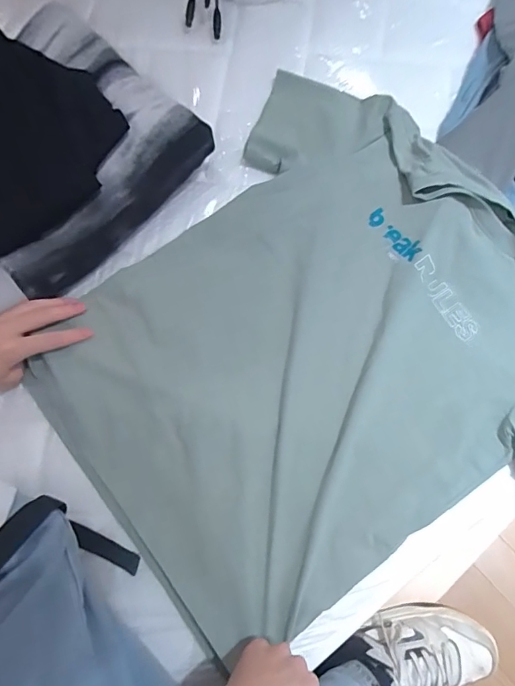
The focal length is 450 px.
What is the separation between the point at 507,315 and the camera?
499 millimetres

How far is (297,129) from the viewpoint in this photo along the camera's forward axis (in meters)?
0.59

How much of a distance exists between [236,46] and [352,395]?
0.50 meters

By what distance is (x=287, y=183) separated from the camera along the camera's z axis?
1.866ft

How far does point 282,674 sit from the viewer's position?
341mm

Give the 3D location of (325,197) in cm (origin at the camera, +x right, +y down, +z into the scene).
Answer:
(8.7, -17.3, 56.2)

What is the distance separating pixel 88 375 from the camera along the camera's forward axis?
0.52 m

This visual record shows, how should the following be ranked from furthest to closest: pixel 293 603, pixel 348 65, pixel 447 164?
pixel 348 65, pixel 447 164, pixel 293 603

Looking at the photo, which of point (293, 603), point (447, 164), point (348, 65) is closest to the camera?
point (293, 603)

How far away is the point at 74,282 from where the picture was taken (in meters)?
0.55

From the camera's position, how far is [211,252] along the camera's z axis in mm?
559

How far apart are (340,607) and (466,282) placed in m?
0.39

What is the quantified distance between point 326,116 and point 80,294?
378mm

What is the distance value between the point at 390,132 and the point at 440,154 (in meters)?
0.07

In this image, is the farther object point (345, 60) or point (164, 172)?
point (345, 60)

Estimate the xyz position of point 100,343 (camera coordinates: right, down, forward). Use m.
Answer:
(-0.172, 0.005, 0.537)

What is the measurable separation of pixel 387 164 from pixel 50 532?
1.822 ft

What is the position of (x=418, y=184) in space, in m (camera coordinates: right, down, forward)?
(0.191, -0.181, 0.527)

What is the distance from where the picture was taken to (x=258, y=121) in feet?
2.01

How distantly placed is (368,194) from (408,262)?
4.00 inches

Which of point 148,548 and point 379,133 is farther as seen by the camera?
point 379,133

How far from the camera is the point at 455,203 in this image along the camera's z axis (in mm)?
511

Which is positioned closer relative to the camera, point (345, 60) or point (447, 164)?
point (447, 164)
